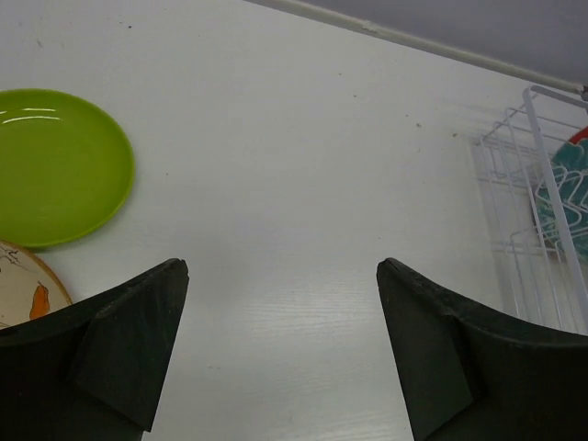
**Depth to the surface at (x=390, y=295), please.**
13.5 centimetres.

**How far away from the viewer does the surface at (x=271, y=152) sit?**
41.3 centimetres.

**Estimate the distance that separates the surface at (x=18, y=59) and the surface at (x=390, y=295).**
41.2 centimetres.

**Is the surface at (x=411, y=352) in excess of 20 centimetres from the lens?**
No.

